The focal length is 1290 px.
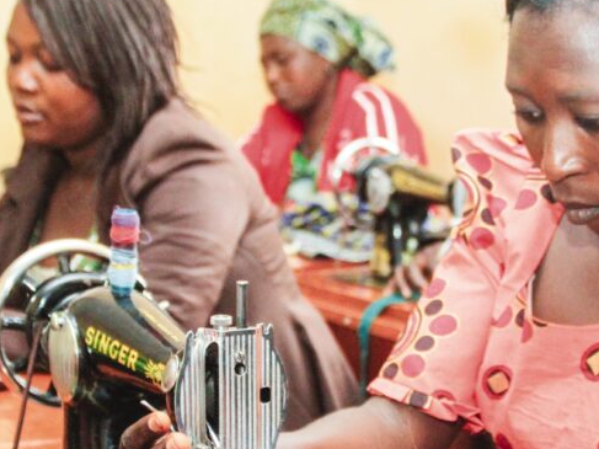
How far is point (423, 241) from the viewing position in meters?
3.50

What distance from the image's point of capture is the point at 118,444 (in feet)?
4.86

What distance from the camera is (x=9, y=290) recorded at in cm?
164

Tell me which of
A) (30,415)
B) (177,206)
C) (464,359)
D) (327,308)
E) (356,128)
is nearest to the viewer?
(464,359)

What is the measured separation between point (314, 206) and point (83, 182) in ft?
6.09

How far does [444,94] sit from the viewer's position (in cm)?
515

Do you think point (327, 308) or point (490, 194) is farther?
point (327, 308)

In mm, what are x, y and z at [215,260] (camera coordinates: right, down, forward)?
(-157, 67, 2445)

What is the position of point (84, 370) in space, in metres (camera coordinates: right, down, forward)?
(-0.24, 0.17, 1.48)

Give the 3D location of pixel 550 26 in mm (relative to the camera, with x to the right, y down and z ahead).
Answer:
(279, -220, 1439)

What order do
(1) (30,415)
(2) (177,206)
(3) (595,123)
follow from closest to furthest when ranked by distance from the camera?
1. (3) (595,123)
2. (1) (30,415)
3. (2) (177,206)

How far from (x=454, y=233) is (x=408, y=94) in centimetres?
365

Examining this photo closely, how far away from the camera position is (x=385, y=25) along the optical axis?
5496 mm

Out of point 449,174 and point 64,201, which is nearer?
point 64,201

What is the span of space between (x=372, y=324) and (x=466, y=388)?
5.01ft

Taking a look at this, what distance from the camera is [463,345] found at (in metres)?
1.69

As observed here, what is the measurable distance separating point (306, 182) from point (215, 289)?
107 inches

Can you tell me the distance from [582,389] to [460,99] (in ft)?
11.8

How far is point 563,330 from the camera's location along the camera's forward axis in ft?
5.19

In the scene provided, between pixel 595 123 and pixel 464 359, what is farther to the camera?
pixel 464 359

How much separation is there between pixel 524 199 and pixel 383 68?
3592 millimetres

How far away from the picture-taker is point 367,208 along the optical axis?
11.7 ft

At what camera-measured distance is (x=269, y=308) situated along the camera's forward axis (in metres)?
2.66
